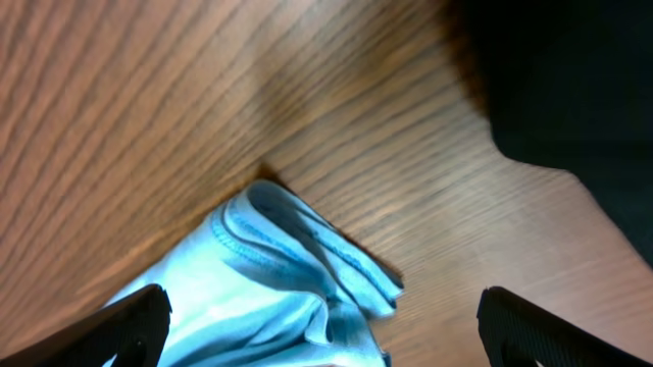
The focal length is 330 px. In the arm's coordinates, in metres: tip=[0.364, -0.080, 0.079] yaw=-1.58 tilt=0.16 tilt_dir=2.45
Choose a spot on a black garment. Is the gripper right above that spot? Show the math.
Black garment: pixel (563, 49)
Going straight down, the gripper lands at: (341, 161)
Gap right in the image ≈ 0.068 m
Gap up in the image ≈ 0.062 m
Image right, in the arm's axes = (cos(yaw), sin(yaw)) = (cos(-1.58), sin(-1.58)) = (-0.009, -1.000)
Image up, in the arm's axes = (-sin(yaw), cos(yaw)) = (1.000, -0.009)
Move = gap right × image right + gap up × image up = 0.068 × (-0.009, -1.000) + 0.062 × (1.000, -0.009) = (0.061, -0.069) m
New position = tip + move = (0.364, -0.080) + (0.061, -0.069) = (0.425, -0.149) m
Distance to move = √(0.061² + (-0.069)²) = 0.092 m
Lined up (within 0.02 m)? 0.092 ≥ 0.02, so no
